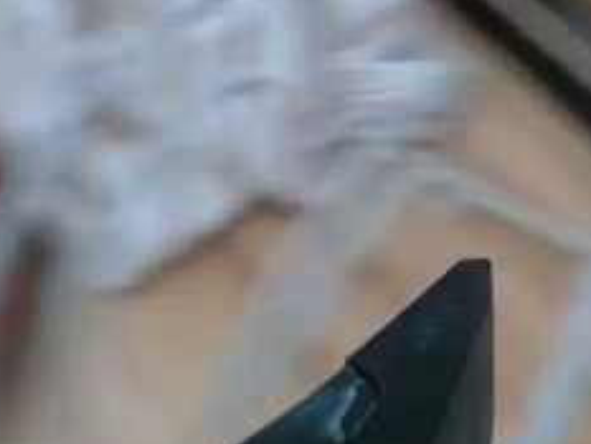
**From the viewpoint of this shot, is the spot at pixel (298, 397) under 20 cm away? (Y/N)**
N.

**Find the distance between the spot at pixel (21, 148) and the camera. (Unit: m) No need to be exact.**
Approximately 0.42 m.

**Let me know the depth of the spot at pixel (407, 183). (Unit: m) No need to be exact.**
Approximately 0.44 m.

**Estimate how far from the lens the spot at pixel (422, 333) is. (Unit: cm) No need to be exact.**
Approximately 8 cm.

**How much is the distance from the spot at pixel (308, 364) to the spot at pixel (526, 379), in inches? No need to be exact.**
Approximately 4 in.

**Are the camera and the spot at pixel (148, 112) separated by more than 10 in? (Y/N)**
Y.

